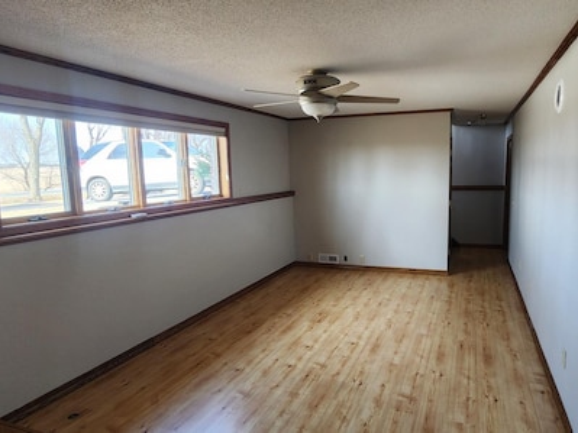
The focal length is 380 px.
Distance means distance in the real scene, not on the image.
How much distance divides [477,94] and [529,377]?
2.66 metres

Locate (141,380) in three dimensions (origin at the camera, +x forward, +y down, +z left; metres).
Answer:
(2.95, 1.18, 1.03)

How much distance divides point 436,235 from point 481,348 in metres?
2.15

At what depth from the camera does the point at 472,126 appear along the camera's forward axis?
6.33 metres

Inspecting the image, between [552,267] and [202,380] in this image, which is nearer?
[552,267]

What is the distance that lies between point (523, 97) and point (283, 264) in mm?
3731

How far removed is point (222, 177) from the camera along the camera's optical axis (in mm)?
4463

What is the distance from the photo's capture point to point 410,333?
3.31 metres

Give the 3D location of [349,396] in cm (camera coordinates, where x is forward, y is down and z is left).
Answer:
(249, 119, -42)

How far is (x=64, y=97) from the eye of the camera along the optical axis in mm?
2801

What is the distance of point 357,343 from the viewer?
10.5 feet

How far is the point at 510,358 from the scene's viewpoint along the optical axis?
8.97ft

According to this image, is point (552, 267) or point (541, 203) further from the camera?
point (541, 203)

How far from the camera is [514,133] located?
189 inches

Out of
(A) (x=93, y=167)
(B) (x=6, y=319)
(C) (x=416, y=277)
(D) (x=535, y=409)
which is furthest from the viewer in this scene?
(C) (x=416, y=277)

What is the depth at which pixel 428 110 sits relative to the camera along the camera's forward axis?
4705mm

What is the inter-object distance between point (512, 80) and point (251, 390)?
319 centimetres

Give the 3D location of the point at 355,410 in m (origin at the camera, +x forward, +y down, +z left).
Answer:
(2.34, 1.21, -0.43)

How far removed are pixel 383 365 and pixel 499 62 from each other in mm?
2371

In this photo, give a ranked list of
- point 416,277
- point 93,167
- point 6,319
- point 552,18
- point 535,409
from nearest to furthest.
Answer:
1. point 552,18
2. point 535,409
3. point 6,319
4. point 93,167
5. point 416,277

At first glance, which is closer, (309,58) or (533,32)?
(533,32)

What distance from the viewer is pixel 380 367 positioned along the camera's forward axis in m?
2.81

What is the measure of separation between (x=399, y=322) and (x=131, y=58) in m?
3.06
